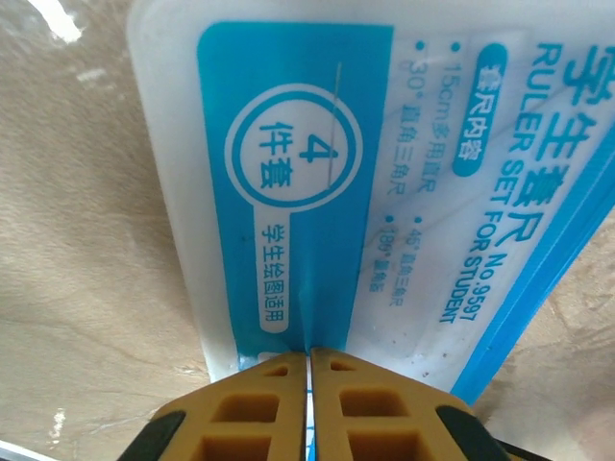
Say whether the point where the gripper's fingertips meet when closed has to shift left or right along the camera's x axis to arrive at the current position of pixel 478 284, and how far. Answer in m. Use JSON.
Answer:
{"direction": "right", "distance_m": 0.037}

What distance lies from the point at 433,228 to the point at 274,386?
1.69 inches

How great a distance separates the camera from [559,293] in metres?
0.103

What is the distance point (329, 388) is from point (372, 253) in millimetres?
27

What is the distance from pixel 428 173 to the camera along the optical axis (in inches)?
2.47

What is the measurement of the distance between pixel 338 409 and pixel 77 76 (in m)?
0.065

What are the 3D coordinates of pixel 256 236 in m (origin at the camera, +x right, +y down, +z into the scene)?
(-0.008, 0.002, 0.067)

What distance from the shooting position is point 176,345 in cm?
9.1

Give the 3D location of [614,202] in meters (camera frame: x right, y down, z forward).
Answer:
(0.060, -0.005, 0.071)

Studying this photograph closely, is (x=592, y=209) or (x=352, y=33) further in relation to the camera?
(x=592, y=209)

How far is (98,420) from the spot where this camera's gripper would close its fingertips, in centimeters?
6.6

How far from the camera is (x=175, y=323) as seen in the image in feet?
0.281

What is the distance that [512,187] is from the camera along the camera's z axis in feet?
0.218

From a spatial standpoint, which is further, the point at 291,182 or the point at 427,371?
the point at 427,371

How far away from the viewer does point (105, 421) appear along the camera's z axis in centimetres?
10.9

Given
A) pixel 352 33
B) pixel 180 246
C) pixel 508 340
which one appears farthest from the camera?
pixel 508 340

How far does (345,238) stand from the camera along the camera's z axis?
0.069m

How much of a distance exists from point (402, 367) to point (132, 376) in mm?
71

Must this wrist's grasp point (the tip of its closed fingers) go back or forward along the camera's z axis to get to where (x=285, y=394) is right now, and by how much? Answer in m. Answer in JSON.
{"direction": "back", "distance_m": 0.024}

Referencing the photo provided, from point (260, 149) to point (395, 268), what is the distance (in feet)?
0.122

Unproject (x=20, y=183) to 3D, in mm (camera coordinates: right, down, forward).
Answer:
(-45, -7, 59)

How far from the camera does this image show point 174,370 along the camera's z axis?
0.098 metres

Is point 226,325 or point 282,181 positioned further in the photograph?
point 226,325

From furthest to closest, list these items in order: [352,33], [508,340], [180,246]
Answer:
[508,340]
[180,246]
[352,33]

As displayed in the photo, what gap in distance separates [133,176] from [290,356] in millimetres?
53

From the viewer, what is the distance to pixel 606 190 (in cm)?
7.0

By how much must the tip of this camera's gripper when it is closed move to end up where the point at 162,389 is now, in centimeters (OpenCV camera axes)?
(-4.0, 1.0, 0.9)
